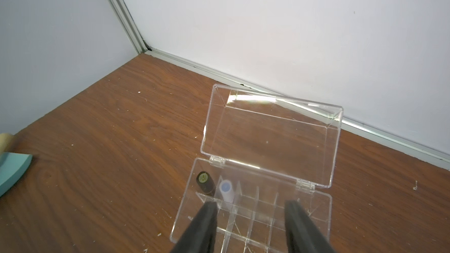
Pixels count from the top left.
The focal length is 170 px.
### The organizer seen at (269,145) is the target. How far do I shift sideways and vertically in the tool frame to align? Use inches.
right: 2.2 in / down: 5.4 in

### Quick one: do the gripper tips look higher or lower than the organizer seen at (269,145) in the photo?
lower

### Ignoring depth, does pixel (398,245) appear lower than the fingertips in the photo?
yes

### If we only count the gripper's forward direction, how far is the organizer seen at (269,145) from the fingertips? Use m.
0.238 m

